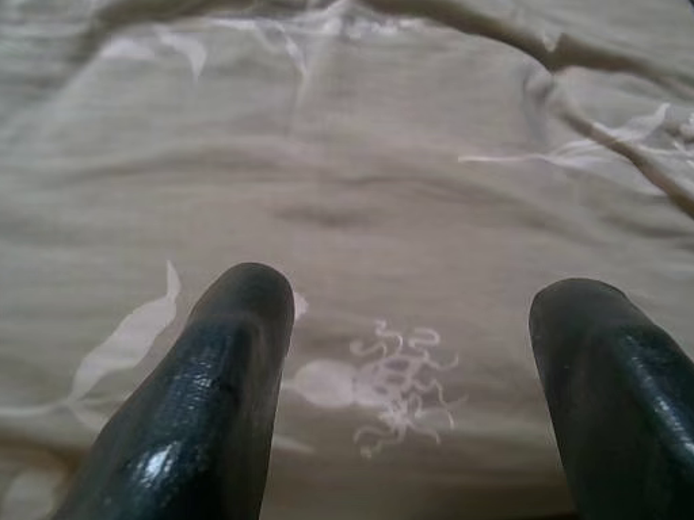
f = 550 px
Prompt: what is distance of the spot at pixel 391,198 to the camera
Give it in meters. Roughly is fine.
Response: 0.29 m, roughly.

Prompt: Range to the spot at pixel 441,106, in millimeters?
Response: Somewhere near 315 mm.

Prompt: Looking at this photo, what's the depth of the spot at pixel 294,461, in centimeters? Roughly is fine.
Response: Its depth is about 24 cm.

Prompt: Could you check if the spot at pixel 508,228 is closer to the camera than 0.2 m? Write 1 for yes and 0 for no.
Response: 0

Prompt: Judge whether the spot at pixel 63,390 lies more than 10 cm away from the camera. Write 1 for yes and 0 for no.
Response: 1

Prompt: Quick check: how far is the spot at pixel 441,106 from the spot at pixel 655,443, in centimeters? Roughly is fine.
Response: Straight line: 28 cm.

